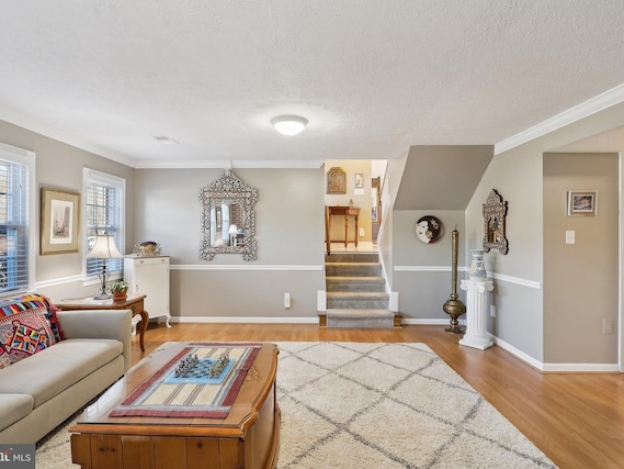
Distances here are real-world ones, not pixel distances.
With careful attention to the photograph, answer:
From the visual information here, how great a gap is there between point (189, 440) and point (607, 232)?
3.89m

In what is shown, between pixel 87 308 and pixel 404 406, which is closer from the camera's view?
pixel 404 406

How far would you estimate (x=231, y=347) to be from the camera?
2302 millimetres

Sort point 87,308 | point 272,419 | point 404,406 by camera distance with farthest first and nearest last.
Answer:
point 87,308
point 404,406
point 272,419

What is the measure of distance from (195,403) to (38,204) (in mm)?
2798

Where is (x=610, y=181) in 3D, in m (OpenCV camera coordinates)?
(2.85, -0.50, 3.19)

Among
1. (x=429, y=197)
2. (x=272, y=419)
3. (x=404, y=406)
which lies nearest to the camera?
(x=272, y=419)

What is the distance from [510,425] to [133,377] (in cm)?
241

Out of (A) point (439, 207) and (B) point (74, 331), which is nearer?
(B) point (74, 331)

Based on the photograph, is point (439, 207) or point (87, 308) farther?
point (439, 207)

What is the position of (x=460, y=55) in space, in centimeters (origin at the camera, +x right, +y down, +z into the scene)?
(86, -104, 193)

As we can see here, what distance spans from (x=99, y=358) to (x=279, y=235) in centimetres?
281

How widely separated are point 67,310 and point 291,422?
7.79 ft

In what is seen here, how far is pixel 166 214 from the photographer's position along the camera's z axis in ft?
16.0

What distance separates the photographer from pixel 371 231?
323 inches

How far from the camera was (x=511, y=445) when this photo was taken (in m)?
2.03

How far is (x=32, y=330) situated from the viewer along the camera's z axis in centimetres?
249

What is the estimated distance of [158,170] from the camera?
16.0 feet

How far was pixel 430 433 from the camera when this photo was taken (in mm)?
2145

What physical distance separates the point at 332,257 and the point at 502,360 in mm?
2914

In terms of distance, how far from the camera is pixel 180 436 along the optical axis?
4.50 feet

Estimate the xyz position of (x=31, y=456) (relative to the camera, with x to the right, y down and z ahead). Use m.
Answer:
(-1.43, 1.13, 1.69)

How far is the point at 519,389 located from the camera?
2824 millimetres
